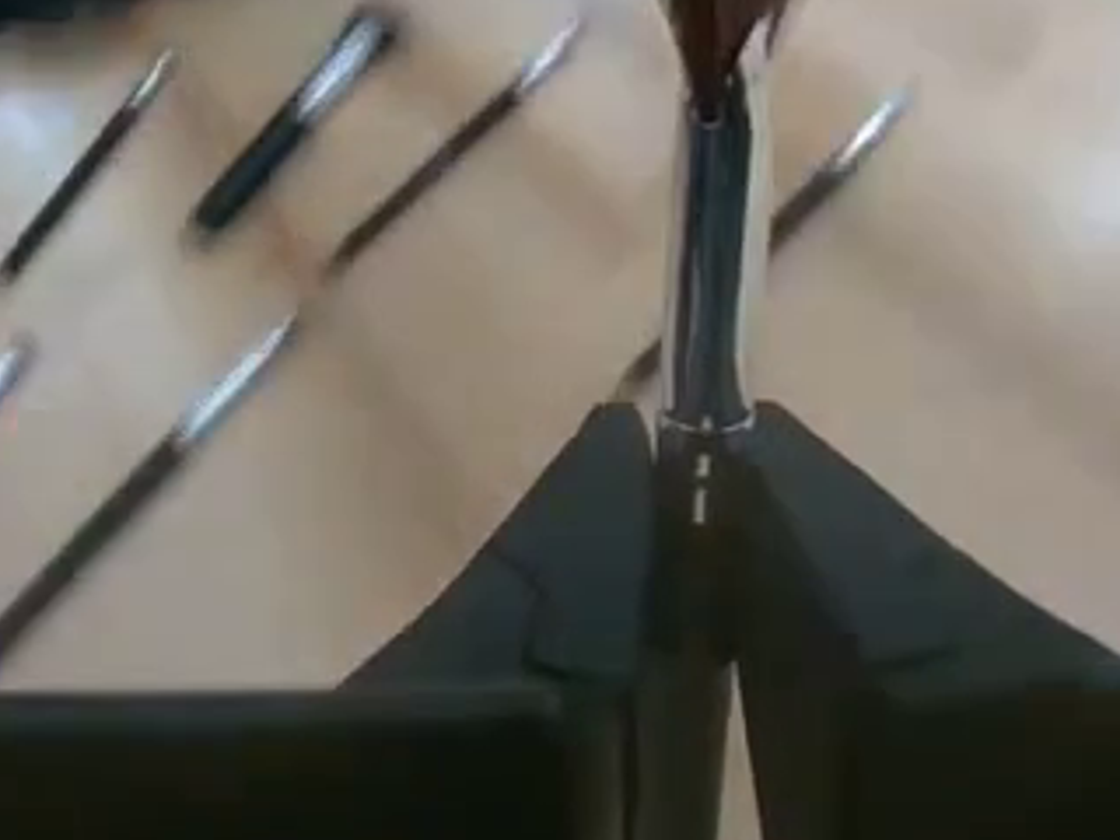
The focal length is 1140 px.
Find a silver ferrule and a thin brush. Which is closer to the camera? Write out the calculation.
Silver ferrule: pixel (722, 215), depth ≈ 9.3 cm
Thin brush: pixel (852, 152), depth ≈ 33.6 cm
Depths: 9.3 < 33.6
Closer to the camera: silver ferrule
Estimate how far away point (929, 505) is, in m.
0.237
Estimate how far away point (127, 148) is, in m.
0.412
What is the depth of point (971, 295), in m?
0.282
